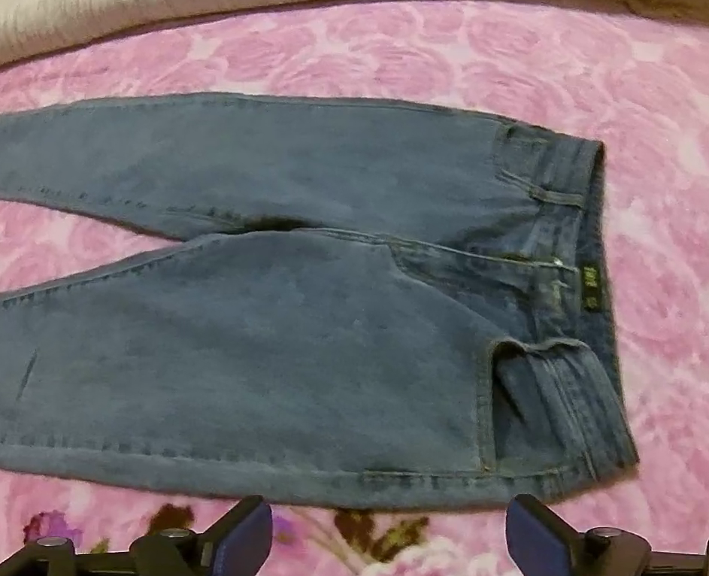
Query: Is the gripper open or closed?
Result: The gripper is open.
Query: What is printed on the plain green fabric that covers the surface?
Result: The fabric is pink, with flowers.
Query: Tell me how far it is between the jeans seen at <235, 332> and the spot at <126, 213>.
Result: About 23.4 cm.
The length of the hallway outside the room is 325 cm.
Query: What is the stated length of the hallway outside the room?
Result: 325 cm
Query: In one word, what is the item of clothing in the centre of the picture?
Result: Jeans
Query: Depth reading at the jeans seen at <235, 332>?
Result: About 47.0 cm.
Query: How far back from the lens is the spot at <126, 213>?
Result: About 59.5 cm.
